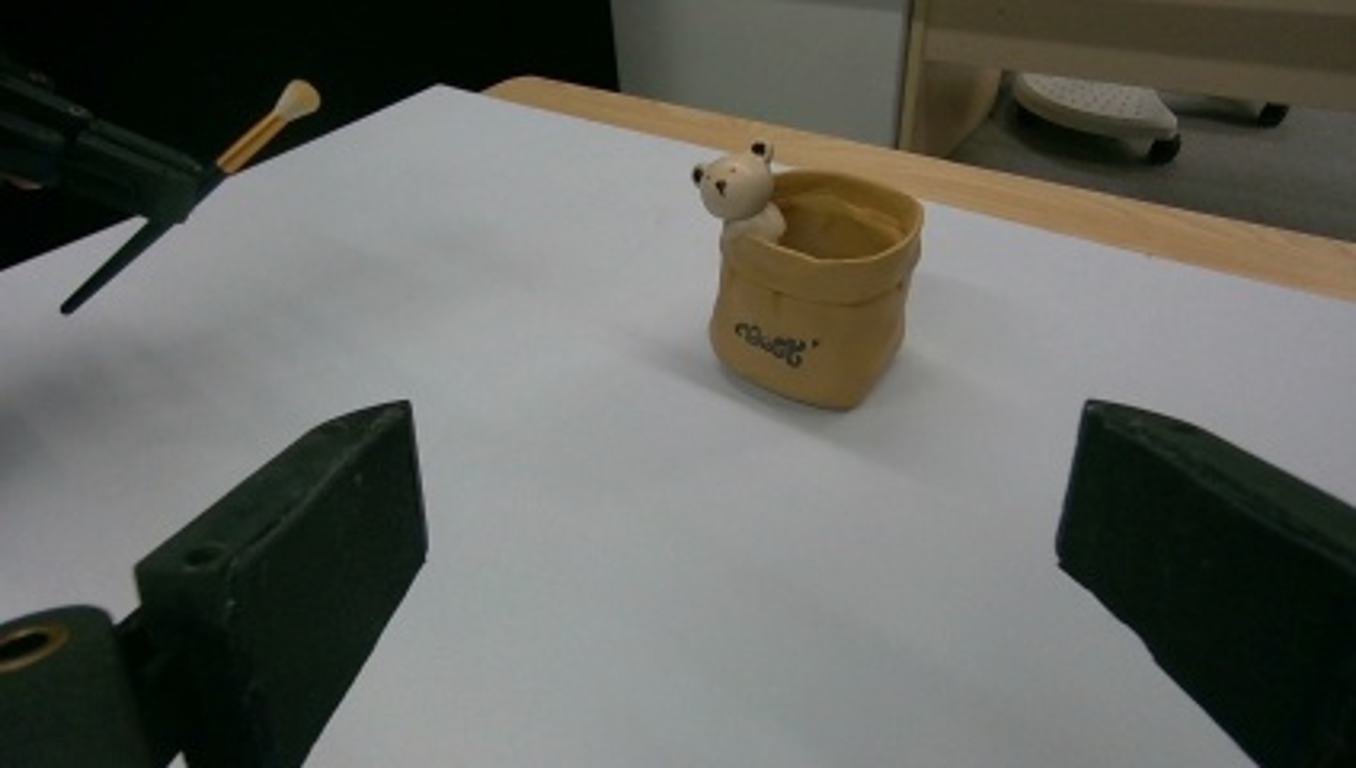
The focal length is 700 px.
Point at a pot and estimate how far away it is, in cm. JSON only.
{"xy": [817, 289], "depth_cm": 25.4}
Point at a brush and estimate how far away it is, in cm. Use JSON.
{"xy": [267, 132], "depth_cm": 28.7}
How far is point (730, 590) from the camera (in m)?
0.238
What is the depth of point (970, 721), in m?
0.199
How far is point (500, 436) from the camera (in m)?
0.304
